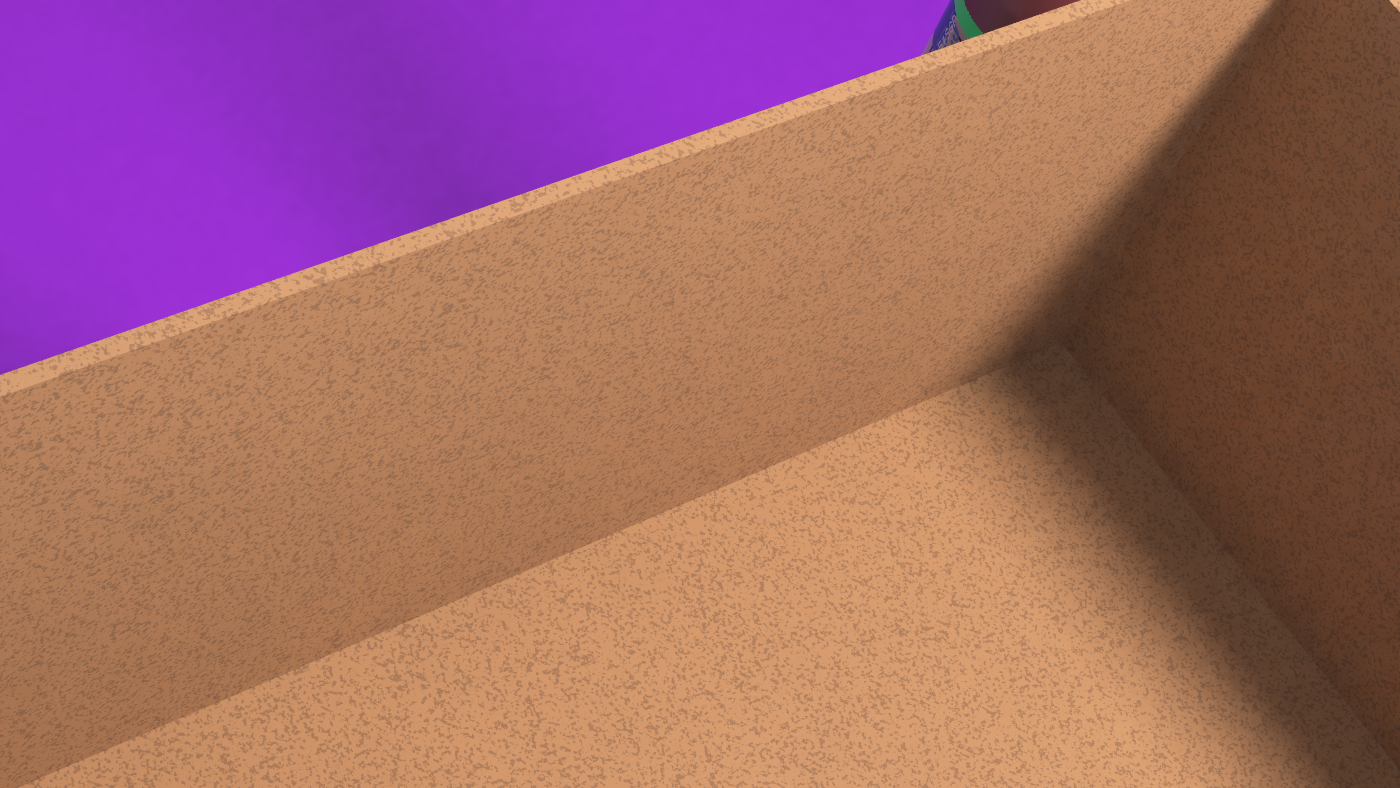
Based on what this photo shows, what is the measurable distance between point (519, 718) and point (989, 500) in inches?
7.90

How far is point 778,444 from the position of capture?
1.061 meters

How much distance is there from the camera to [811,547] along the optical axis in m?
1.059

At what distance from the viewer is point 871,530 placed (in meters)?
1.071

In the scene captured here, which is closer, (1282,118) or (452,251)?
(452,251)

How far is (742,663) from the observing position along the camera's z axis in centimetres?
102.3

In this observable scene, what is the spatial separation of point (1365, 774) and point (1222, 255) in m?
0.182

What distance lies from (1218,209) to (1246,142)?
3.0 centimetres

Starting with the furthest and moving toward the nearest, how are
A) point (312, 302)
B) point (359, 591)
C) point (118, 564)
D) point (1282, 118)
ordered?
point (1282, 118) → point (359, 591) → point (118, 564) → point (312, 302)

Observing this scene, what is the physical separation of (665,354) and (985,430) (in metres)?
0.203

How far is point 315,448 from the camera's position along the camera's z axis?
85.6 cm

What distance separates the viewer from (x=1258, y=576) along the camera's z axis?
3.620 feet

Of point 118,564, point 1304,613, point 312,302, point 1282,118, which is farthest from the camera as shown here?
point 1304,613

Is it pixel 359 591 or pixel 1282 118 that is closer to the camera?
pixel 359 591

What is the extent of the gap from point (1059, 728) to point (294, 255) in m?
1.124

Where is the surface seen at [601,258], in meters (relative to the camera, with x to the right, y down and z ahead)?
(-0.027, -0.037, 0.865)

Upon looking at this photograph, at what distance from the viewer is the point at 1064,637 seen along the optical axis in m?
1.068

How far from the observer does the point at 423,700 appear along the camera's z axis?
38.53 inches

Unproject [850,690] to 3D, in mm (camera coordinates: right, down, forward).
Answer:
(49, 96, 1029)

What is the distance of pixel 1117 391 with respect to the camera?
113.1 cm

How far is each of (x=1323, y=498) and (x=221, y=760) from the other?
380 mm

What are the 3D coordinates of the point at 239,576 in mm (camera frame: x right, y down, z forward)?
(-130, 51, 893)

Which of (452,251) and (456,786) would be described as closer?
(452,251)
